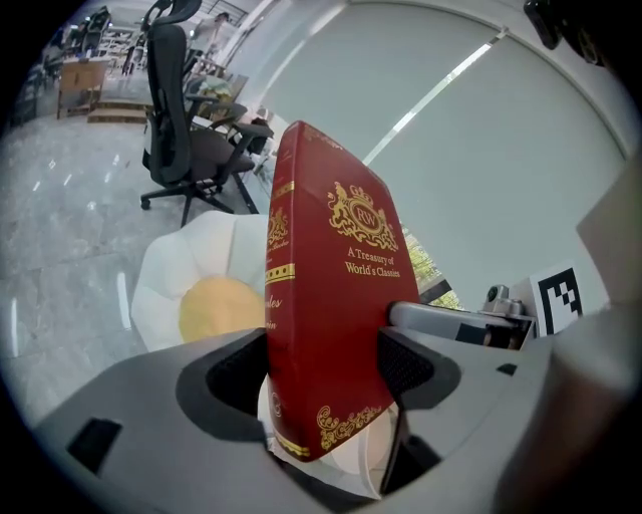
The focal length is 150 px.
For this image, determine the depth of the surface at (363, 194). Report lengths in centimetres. 15.3 centimetres
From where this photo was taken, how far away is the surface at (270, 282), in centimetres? 9.9 centimetres
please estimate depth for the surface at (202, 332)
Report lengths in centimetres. 37.8 centimetres
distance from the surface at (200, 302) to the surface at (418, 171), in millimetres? 1115 millimetres
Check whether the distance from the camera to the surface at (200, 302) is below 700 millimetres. Yes
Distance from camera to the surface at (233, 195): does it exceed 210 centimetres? No
